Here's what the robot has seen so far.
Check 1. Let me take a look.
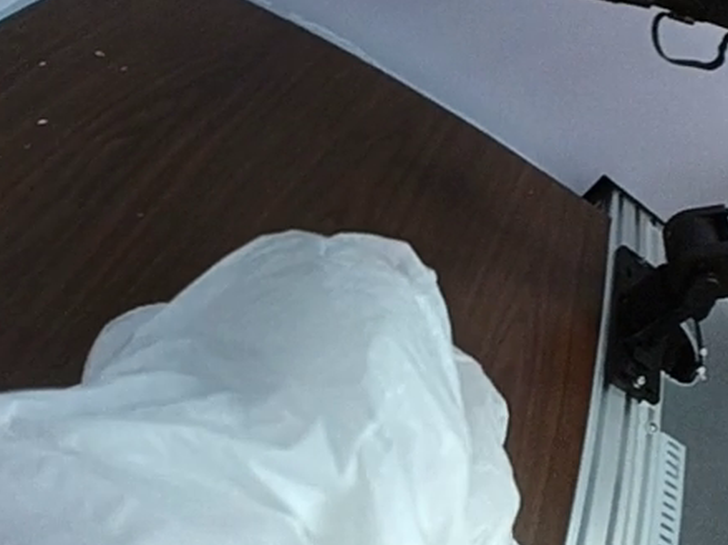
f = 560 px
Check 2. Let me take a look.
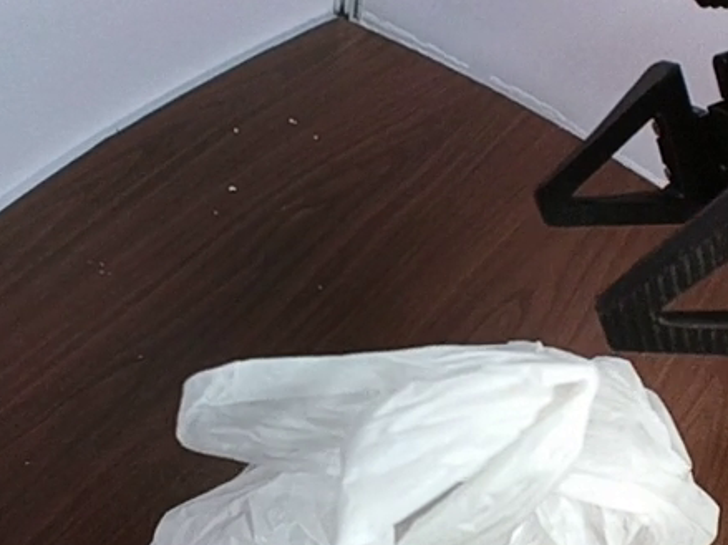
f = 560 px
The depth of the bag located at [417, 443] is 8.5cm.
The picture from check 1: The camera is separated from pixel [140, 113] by 45.7cm.
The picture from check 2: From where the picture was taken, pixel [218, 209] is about 48.1cm away.
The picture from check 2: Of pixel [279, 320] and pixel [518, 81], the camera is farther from pixel [518, 81].
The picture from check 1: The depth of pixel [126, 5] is 54.1cm.
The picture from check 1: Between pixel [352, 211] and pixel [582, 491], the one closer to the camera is pixel [582, 491].
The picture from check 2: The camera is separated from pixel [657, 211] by 19.9cm.
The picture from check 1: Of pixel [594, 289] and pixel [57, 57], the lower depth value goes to pixel [57, 57].
